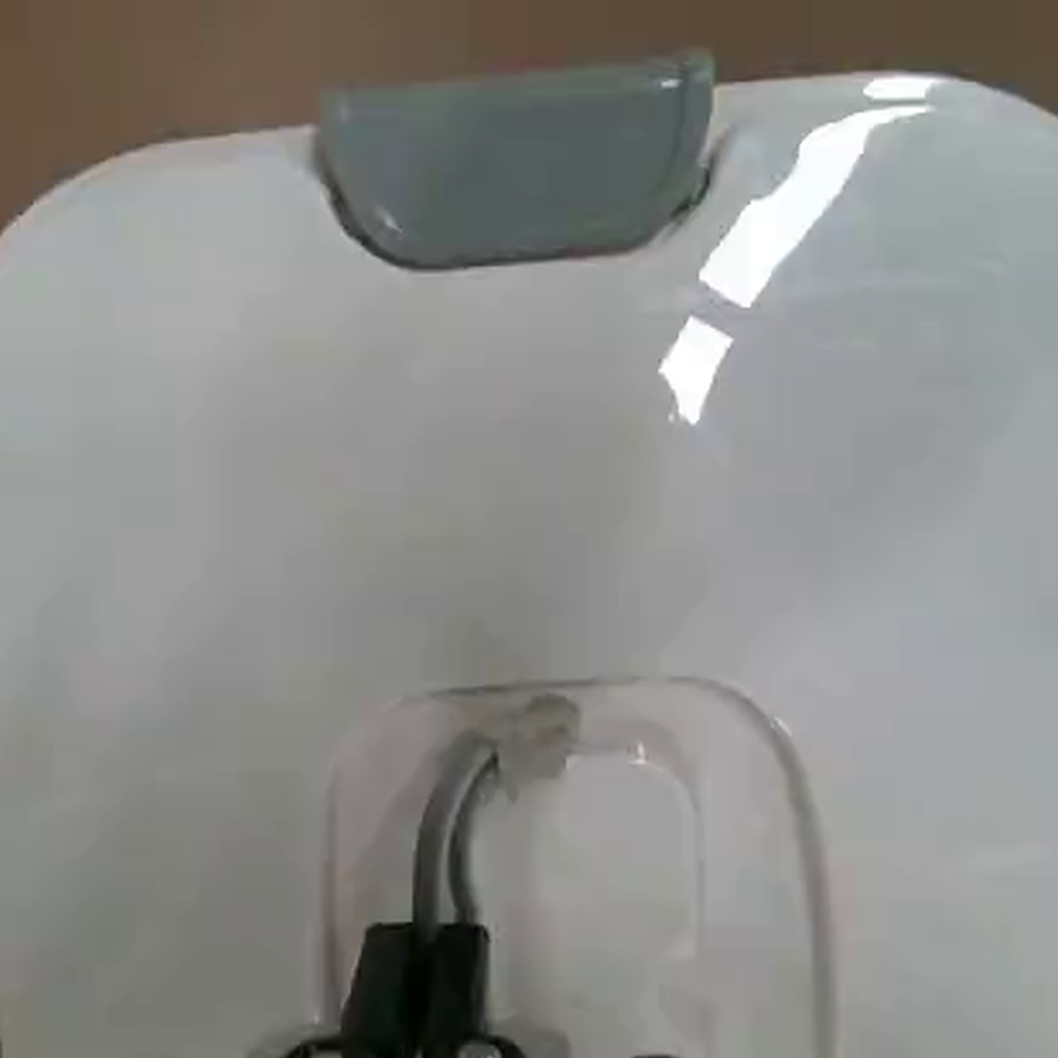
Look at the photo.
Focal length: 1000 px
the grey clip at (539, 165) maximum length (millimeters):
58
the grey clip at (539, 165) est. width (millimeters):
28
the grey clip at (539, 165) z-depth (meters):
0.155
